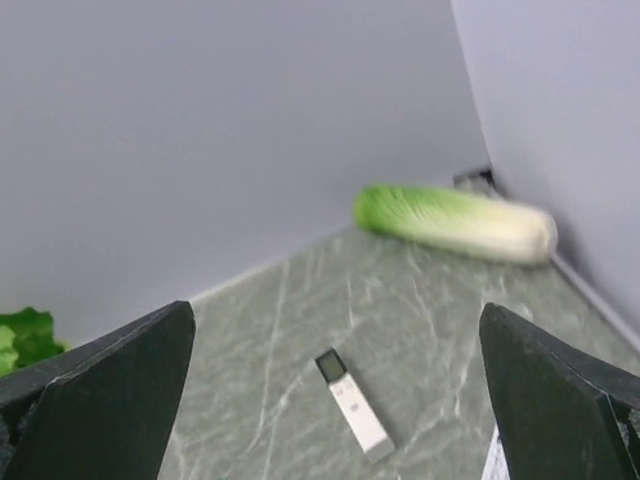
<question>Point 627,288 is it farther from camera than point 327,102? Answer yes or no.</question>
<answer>No.</answer>
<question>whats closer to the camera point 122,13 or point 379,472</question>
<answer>Looks like point 379,472.</answer>
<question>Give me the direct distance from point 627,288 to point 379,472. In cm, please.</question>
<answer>That's roughly 32.7 centimeters.</answer>
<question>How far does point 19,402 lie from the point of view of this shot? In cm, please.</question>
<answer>It's about 7.9 centimeters away.</answer>
